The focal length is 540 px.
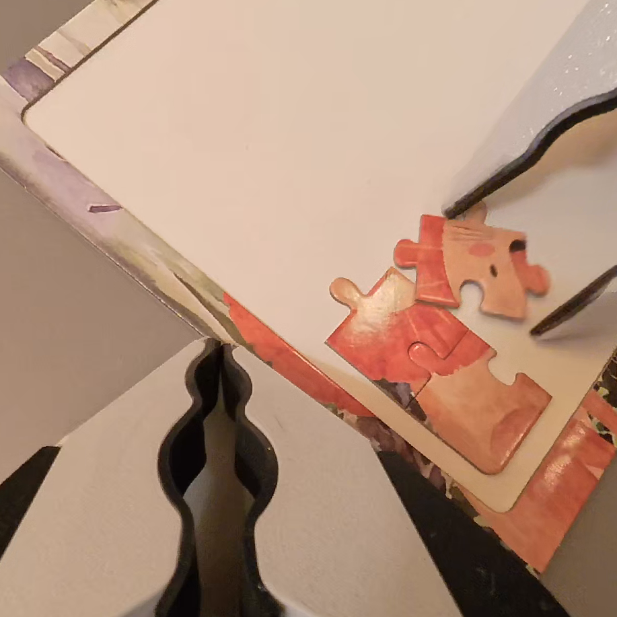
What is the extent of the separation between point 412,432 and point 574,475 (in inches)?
1.98

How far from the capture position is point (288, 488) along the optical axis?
85mm

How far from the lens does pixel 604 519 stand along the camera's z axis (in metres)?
0.164

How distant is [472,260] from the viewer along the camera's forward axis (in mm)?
189

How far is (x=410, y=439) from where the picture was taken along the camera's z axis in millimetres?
159

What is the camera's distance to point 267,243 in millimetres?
174

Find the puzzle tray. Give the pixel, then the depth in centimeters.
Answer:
(282, 24), 20.9 centimeters

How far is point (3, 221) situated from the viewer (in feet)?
0.510

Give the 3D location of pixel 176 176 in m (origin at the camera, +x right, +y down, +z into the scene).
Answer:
(-0.042, -0.039, 0.175)

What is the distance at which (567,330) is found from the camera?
0.181m

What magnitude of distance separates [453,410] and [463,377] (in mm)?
11

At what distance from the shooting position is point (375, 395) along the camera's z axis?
0.532 ft

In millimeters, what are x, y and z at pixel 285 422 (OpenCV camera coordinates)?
(-5, 23, 103)
